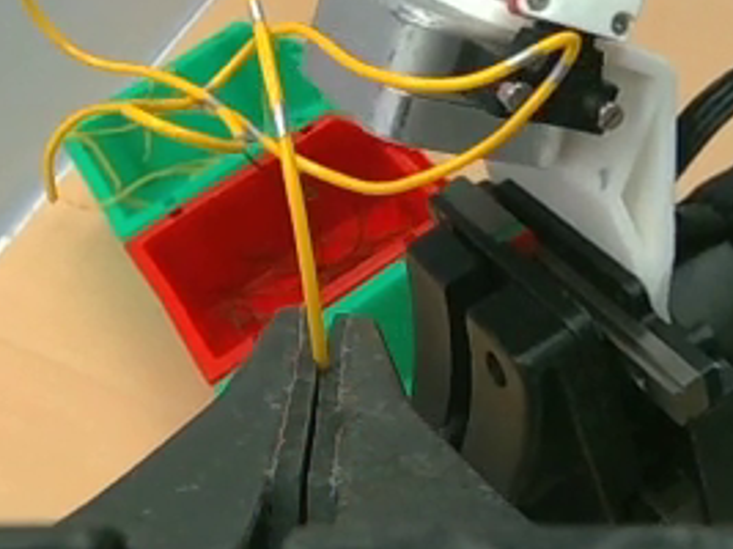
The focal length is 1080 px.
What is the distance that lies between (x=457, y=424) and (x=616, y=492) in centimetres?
3.8

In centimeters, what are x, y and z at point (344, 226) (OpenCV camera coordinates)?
(-1.3, -3.0, 65.9)

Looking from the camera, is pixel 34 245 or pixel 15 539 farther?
pixel 34 245

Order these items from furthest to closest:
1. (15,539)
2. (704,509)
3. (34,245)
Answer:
(34,245) > (704,509) > (15,539)

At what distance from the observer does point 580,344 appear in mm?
199

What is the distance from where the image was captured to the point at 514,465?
0.702ft

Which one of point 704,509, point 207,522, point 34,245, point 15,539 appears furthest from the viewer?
point 34,245

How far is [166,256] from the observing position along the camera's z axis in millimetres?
607

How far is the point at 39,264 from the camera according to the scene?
0.721 metres

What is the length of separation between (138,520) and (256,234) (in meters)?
0.558

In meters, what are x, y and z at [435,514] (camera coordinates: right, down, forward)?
(0.005, 0.018, 0.080)

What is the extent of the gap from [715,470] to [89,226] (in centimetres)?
58.5

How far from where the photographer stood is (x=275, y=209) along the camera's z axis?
63.0cm

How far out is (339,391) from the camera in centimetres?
11.1

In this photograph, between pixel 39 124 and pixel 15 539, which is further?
pixel 39 124

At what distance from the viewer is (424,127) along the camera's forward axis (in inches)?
7.20

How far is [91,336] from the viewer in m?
0.671

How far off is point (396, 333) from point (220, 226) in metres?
0.129

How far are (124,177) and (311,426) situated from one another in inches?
23.82

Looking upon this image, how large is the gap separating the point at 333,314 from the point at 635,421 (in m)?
0.332

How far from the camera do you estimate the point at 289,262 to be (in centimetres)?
65.4

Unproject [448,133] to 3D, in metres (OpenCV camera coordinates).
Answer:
(0.014, -0.025, 0.184)
